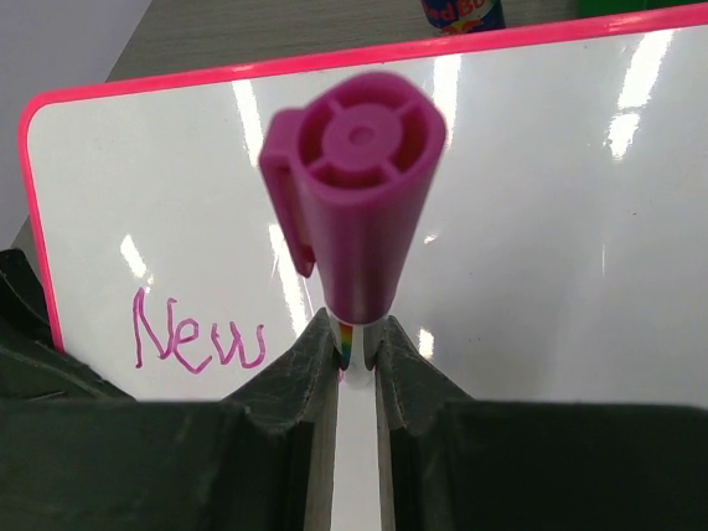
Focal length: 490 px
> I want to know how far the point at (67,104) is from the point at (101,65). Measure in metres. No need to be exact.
Somewhere around 0.57 m.
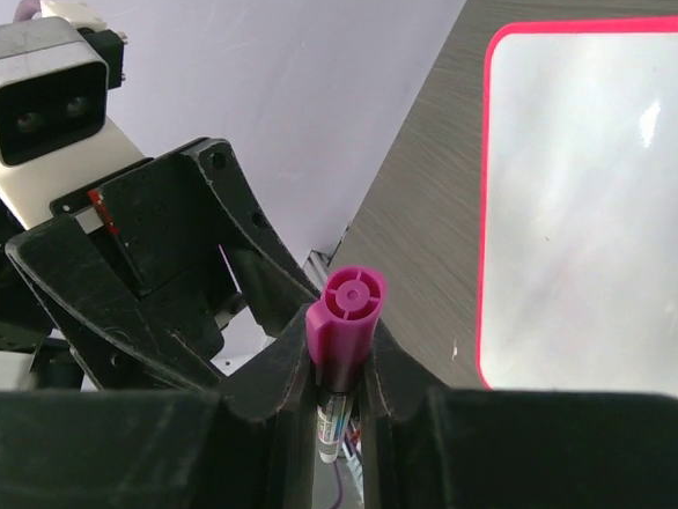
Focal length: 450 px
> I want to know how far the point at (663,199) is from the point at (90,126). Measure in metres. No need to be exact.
Somewhere around 0.25 m.
